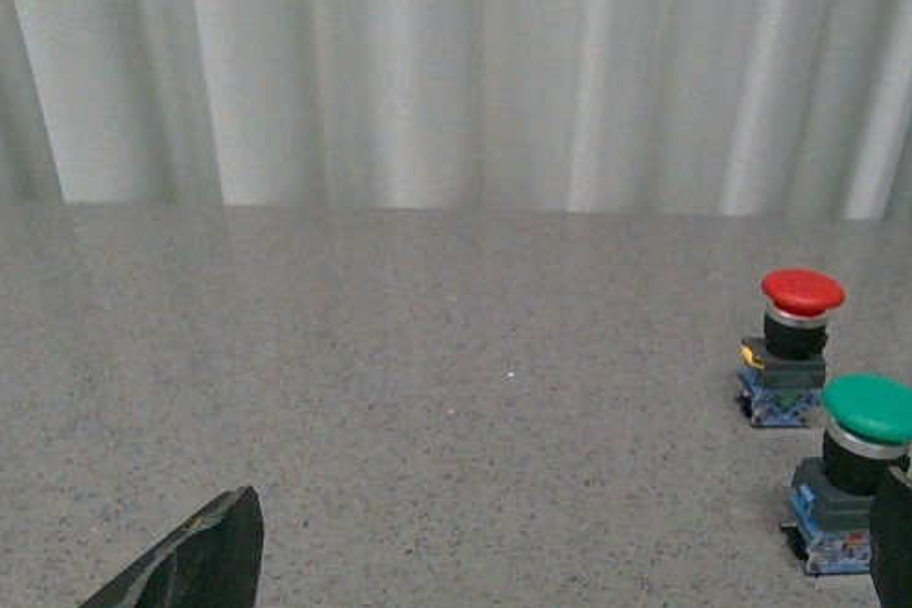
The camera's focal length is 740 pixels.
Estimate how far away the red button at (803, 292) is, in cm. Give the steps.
True size ≈ 3.6 cm
Opposite edges: (765, 292), (844, 292)
Size in pixels = 844 − 765 = 79 px
Distance from the camera = focal length × true size / size in pixels = 740 × 3.6 / 79 = 33.7 cm
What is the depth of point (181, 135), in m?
0.68
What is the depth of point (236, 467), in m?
0.35
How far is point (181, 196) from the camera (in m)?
0.71
